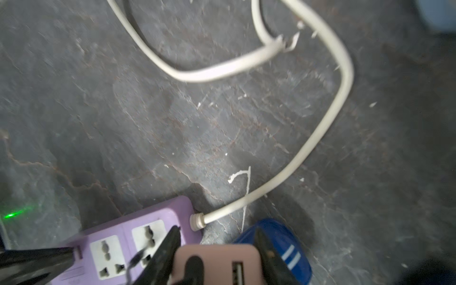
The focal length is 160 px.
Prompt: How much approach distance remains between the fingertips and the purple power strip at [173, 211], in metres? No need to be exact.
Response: 0.03 metres or so.

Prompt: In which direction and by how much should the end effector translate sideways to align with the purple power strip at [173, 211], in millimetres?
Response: Maybe 39 millimetres to the left.

